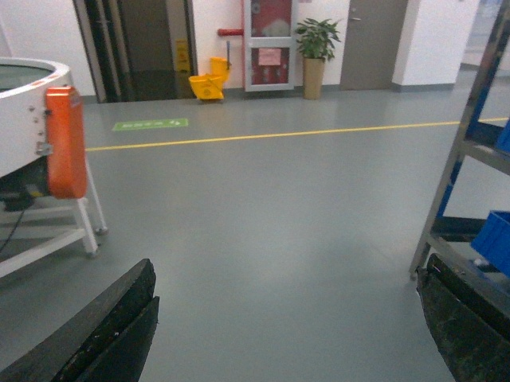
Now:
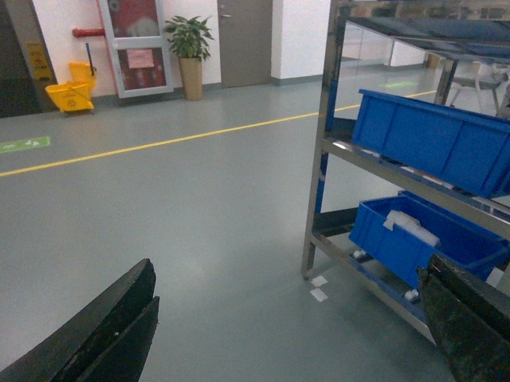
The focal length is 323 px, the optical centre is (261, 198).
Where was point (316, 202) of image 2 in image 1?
[441, 204]
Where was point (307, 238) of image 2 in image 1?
[422, 238]
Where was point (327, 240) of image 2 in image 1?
[445, 243]
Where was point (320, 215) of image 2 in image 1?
[442, 218]
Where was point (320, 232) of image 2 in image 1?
[439, 235]
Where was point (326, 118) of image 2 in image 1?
[470, 121]
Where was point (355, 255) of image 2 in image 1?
[476, 262]
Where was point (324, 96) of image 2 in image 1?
[472, 101]
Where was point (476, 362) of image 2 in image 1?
on the gripper
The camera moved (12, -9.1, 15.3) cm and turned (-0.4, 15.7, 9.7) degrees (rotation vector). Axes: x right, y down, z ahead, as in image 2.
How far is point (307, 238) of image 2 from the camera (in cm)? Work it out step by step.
In image 1: (422, 238)
Lens distortion: small
Without the rotation = (422, 238) rotated by (0.4, -15.7, -9.7) degrees = (327, 214)
Disparity in y = 214 - 238 = -24 px
Pixels from centre = 214 - 198 = 16 px
Depth = (focal length * move down - pixels from centre * move ahead) / disparity = (323 * (-9.1) - 16 * 15.3) / (-24) = (-2939.3 - 244.8) / (-24) = -3184.1 / (-24) = 132.7 cm
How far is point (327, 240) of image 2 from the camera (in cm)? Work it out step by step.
In image 1: (445, 243)
Lens distortion: small
Without the rotation = (445, 243) rotated by (0.4, -15.7, -9.7) degrees = (346, 215)
Disparity in y = 215 - 240 = -25 px
Pixels from centre = 215 - 198 = 17 px
Depth = (focal length * move down - pixels from centre * move ahead) / disparity = (323 * (-9.1) - 17 * 15.3) / (-25) = (-2939.3 - 260.1) / (-25) = -3199.4 / (-25) = 128.0 cm
